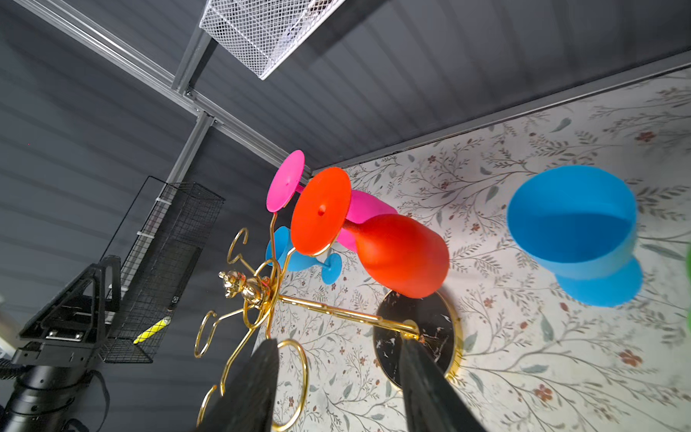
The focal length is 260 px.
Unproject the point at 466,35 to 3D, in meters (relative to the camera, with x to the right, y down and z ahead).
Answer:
(0.189, -0.264, 0.398)

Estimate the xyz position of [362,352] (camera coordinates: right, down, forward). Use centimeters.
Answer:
(3.2, 24.3, 50.6)

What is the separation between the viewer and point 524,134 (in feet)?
1.427

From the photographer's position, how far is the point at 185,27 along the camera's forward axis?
0.521m

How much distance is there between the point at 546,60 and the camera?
40.2cm

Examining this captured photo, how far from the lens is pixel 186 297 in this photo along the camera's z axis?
0.718m

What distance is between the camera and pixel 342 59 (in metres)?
0.496

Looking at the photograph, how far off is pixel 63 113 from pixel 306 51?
1.887ft

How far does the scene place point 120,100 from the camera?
633 millimetres

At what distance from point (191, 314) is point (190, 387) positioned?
185mm

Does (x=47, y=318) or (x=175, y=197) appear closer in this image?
(x=47, y=318)

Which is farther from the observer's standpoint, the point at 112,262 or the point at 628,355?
the point at 112,262

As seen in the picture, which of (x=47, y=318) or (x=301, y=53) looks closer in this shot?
(x=47, y=318)

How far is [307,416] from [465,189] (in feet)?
1.727

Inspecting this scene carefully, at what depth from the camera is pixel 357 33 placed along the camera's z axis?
0.440m

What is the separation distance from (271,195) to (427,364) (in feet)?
0.903

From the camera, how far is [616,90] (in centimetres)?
36.6

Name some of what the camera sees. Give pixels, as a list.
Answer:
- red glass [400, 252]
